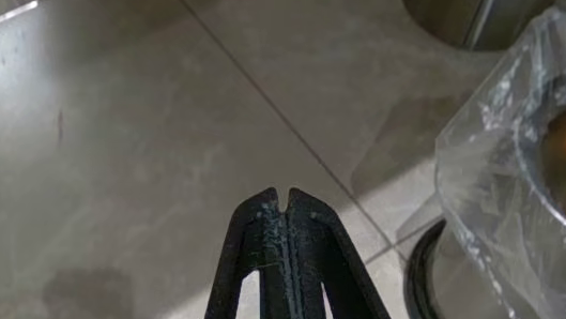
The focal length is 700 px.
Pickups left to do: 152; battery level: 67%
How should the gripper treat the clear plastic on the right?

Move slowly around it and avoid snagging it, because thin plastic can tear.

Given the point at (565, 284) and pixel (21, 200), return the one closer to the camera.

The point at (565, 284)

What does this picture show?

A black gripper points out over a grey tiled floor, with clear plastic bagging around something on the right and part of a shiny rounded object at the top right.

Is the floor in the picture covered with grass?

No, the floor is covered with grey tiles.

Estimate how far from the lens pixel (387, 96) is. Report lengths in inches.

40.4 inches

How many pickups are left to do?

There are 152 pickups left to do.

